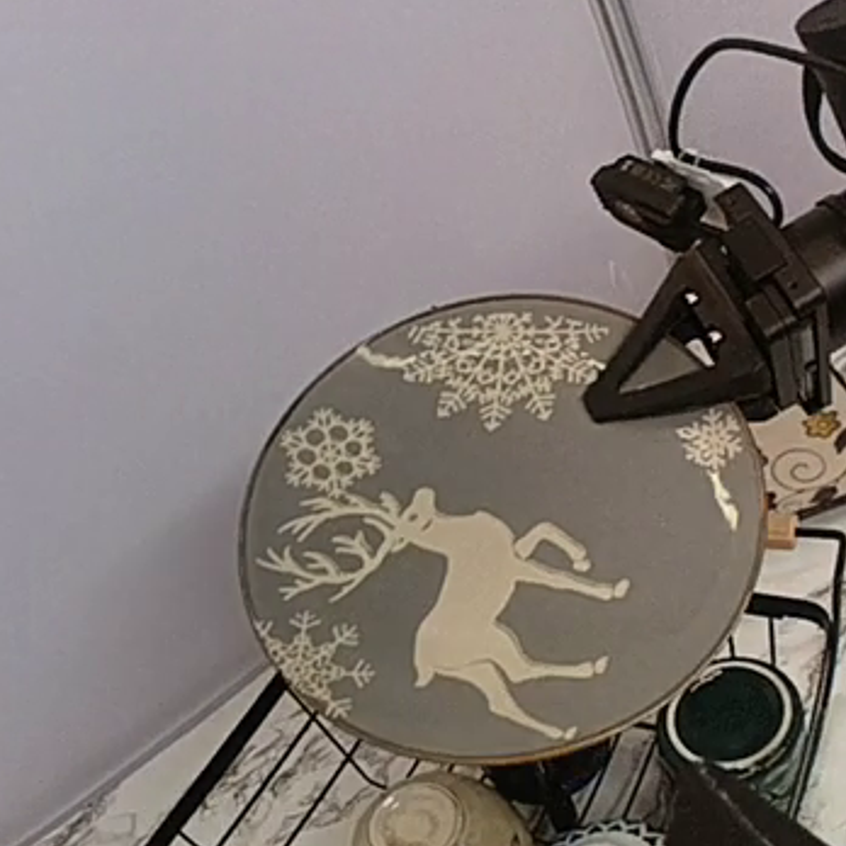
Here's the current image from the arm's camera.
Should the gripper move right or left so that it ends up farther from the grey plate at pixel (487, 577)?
left

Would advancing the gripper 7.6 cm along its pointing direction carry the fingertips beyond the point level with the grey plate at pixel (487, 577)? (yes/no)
no

